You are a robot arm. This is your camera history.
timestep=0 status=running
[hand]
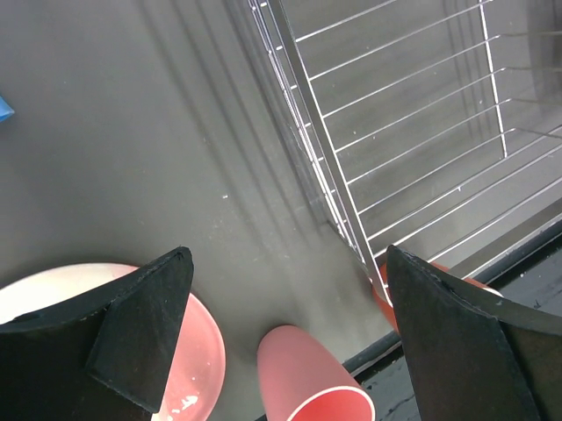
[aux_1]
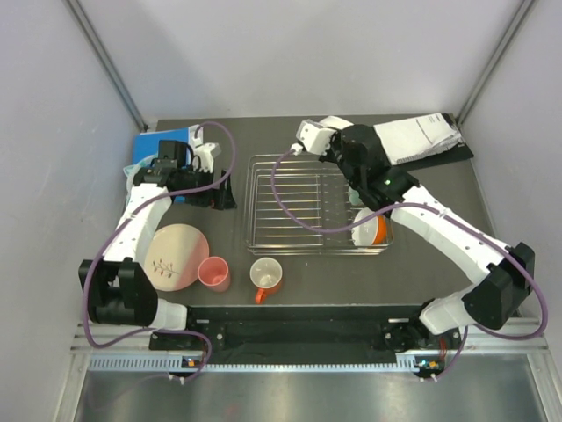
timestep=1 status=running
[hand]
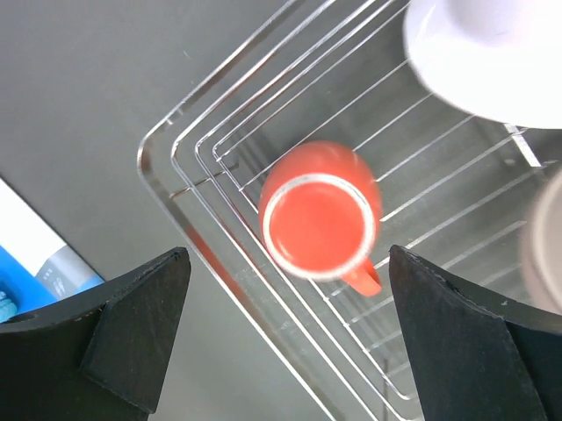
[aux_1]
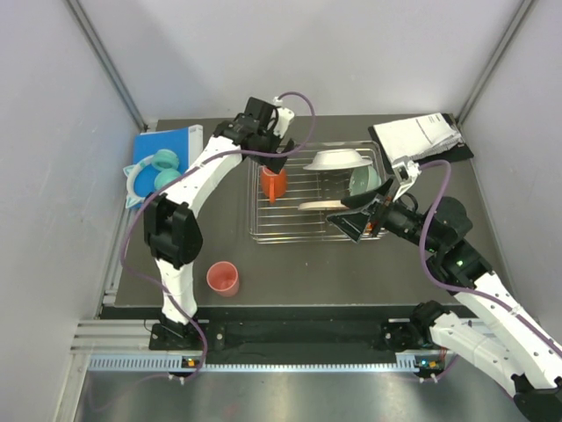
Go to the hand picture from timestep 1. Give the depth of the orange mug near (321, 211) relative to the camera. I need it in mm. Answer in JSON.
{"value_mm": 174}
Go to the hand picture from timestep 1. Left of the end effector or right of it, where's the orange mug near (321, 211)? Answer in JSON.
{"value": "right"}
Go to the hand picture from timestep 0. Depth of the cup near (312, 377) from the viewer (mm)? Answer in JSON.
{"value_mm": 250}
